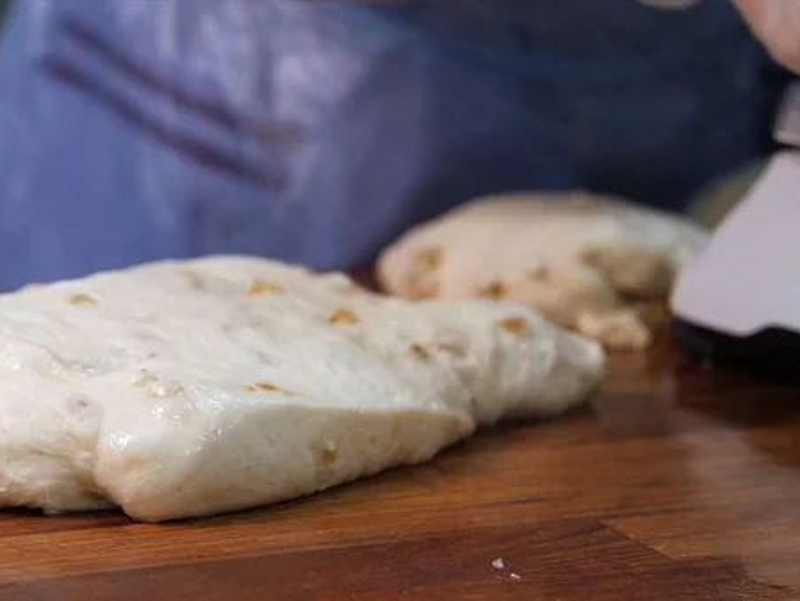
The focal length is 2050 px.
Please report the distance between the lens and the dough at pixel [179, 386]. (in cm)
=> 85.4 centimeters
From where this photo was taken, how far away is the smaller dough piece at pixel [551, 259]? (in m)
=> 1.142 meters
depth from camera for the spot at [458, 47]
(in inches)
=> 50.1 inches
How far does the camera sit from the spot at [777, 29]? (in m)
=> 0.959 meters
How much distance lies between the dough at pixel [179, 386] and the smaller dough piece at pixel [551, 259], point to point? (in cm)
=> 35.1 centimeters
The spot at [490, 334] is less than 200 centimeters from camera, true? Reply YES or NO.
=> YES
